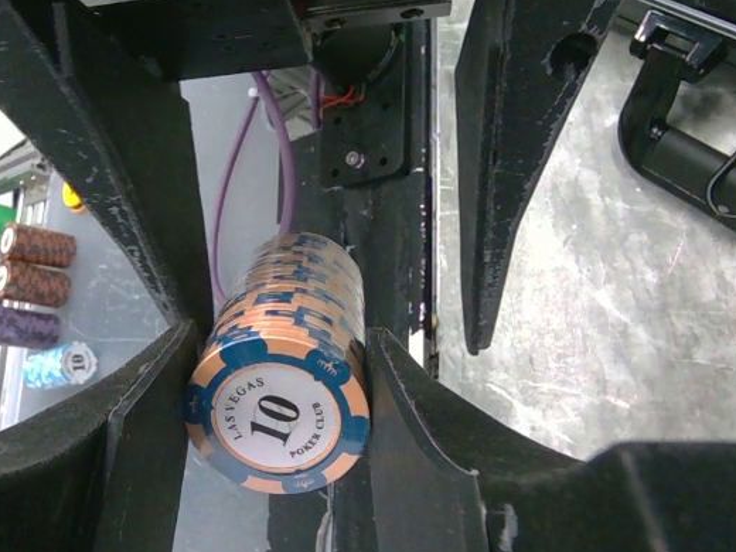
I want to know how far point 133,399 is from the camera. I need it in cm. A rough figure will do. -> About 9 cm.
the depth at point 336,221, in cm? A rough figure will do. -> 44 cm.
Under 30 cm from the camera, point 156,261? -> Yes.
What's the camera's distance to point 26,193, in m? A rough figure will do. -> That's 0.71 m.
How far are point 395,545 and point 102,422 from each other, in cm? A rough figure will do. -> They're about 5 cm apart.
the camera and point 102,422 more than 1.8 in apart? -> Yes.
